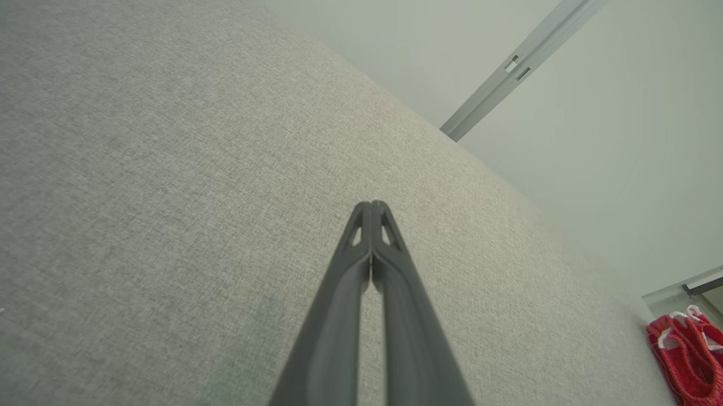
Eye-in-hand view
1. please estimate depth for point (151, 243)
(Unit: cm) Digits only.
13.1
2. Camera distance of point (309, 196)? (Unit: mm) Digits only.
194
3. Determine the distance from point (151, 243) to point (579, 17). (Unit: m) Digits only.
0.795
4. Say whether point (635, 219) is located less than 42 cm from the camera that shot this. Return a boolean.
false
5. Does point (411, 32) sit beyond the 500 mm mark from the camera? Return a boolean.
true
